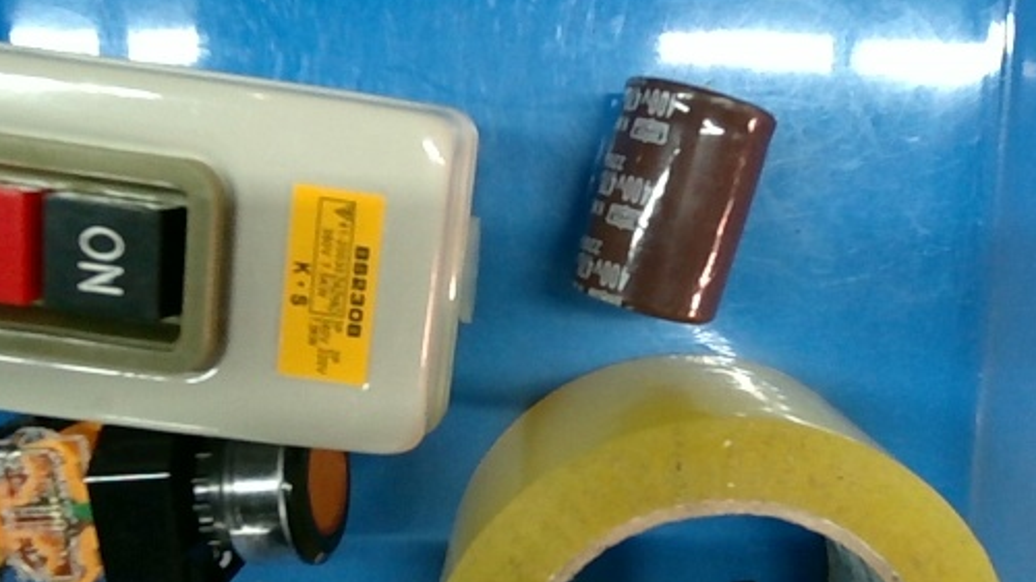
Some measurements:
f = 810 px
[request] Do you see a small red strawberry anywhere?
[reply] no
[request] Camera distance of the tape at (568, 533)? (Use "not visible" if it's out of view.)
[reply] approx. 138 millimetres
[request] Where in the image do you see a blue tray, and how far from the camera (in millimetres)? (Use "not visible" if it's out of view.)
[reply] (504, 25), 164 millimetres
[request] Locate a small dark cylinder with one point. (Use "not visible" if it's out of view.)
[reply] (682, 224)
